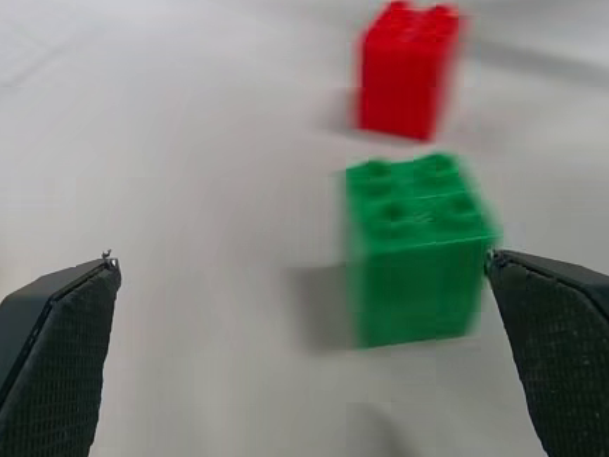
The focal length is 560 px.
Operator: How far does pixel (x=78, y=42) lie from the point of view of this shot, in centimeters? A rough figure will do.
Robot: 30 cm from the camera.
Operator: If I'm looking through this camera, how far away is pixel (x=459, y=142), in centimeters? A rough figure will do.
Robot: 22 cm, roughly.
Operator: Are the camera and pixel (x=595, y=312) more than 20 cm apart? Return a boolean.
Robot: False
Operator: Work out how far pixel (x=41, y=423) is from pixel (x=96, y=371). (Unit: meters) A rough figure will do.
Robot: Best guess: 0.02 m.
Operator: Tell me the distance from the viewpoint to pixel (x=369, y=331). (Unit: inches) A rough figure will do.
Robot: About 6 in from the camera.
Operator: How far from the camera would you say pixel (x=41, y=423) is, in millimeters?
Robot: Its depth is about 64 mm.
